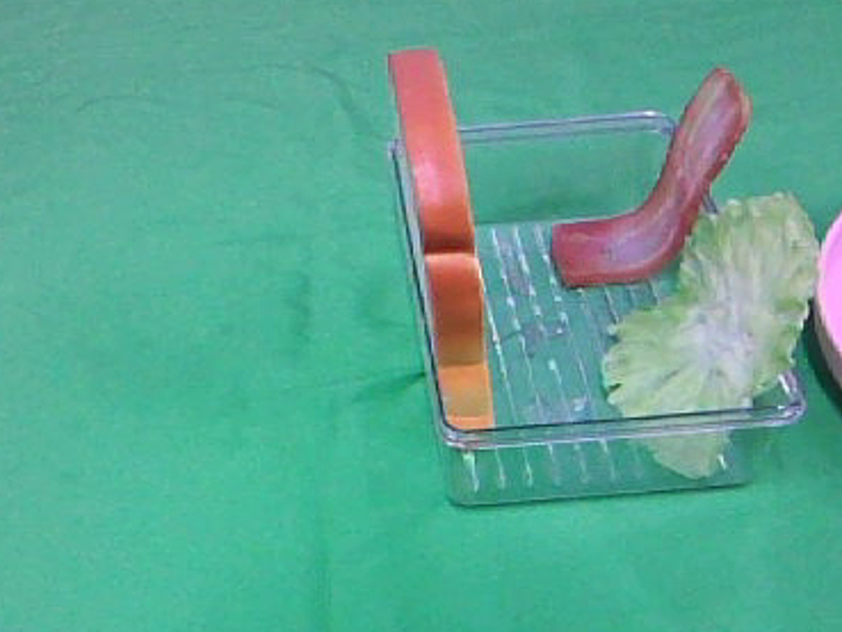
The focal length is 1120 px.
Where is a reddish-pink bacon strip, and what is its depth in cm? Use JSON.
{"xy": [619, 247], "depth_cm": 53.7}
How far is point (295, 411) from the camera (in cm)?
48.2
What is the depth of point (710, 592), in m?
0.417
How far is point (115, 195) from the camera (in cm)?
58.5
